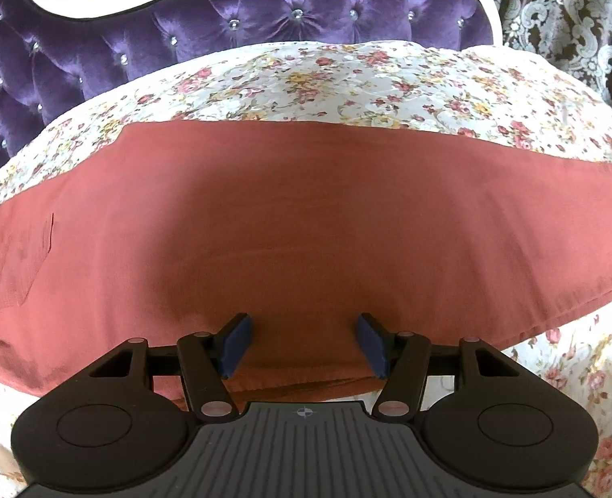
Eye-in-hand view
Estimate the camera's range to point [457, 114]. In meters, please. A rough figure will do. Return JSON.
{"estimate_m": 0.27}
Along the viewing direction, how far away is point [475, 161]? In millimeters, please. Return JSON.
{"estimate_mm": 219}
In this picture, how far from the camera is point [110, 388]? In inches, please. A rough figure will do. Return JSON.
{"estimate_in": 2}
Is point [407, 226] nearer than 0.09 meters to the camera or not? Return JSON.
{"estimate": false}
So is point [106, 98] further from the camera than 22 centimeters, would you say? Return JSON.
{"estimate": true}
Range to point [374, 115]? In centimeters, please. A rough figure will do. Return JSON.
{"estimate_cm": 27}
